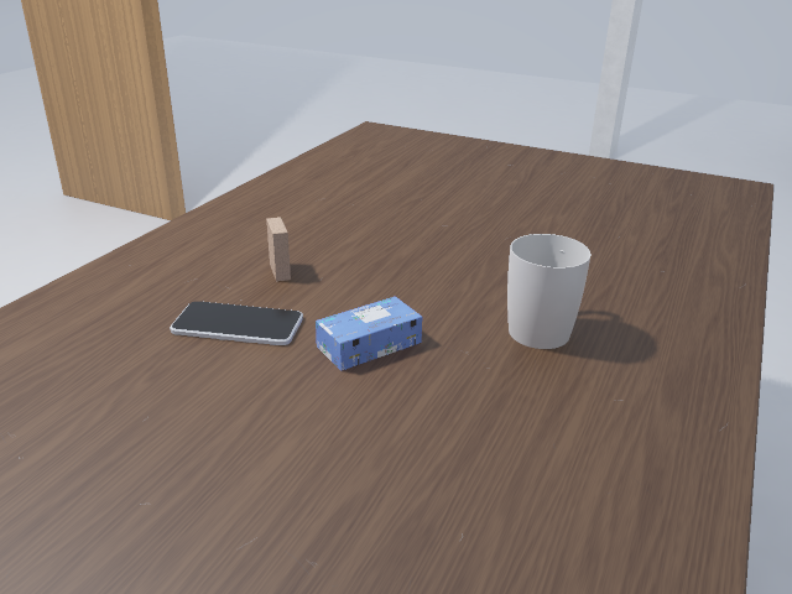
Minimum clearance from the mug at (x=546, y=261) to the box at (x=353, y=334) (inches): 4.1
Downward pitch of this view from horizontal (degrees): 29
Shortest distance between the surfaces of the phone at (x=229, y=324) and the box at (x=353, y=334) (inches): 1.3
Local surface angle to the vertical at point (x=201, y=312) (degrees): 90
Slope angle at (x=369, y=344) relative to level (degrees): 90
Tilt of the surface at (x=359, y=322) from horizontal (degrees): 0
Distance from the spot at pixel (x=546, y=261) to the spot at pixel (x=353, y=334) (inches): 10.2
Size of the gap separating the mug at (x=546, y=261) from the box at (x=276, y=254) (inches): 11.7
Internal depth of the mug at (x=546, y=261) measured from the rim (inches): 4.3
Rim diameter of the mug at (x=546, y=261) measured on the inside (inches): 3.5
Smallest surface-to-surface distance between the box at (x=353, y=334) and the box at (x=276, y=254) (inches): 6.6
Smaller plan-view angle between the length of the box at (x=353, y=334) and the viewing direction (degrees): 56
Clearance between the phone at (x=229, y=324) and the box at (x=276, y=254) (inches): 3.2
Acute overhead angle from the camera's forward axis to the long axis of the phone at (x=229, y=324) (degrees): 82
